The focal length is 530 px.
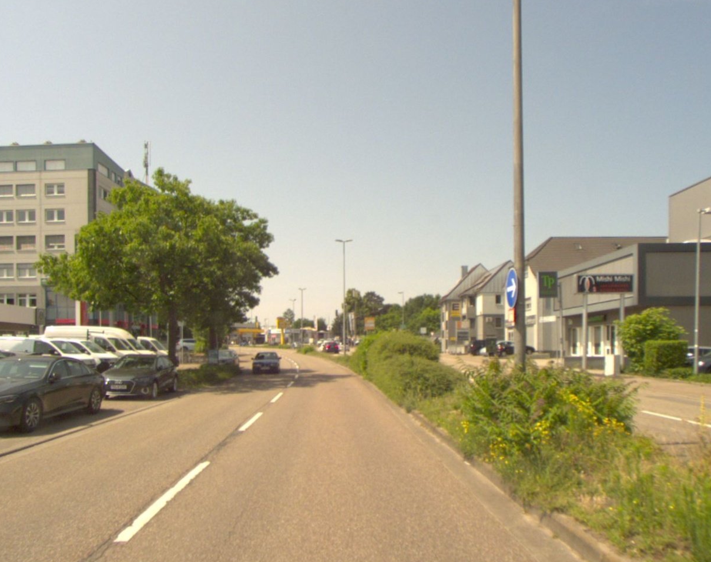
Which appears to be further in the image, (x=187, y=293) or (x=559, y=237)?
(x=559, y=237)

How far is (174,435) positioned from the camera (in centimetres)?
1029

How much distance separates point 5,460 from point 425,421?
7396mm

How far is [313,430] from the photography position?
34.8 ft

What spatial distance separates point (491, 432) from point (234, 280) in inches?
1028

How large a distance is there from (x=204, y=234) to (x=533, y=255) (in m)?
42.2

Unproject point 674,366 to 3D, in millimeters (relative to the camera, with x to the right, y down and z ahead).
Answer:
(13370, 3736, 23064)

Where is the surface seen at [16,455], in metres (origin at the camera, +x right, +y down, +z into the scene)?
(-5.68, 2.90, 8.31)

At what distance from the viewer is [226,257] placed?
24248 millimetres

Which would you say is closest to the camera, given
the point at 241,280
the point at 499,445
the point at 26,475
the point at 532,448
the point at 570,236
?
the point at 532,448

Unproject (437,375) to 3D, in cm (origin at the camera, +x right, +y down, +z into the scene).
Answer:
(211, 255, 1402)

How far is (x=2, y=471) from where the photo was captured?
7.41 m

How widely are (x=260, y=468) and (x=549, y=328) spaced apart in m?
50.2

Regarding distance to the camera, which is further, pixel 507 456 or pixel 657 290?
pixel 657 290

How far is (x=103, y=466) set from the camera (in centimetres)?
758

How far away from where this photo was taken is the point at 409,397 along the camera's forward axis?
13261 mm

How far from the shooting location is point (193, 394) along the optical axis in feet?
63.5

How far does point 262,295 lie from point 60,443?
82.3ft

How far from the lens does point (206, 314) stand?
29.5 metres

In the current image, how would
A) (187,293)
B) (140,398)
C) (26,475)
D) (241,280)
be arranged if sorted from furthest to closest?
(241,280) > (187,293) > (140,398) > (26,475)

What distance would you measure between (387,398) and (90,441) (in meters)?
9.00

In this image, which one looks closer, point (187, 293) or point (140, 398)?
point (140, 398)

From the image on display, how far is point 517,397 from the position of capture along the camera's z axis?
678 cm
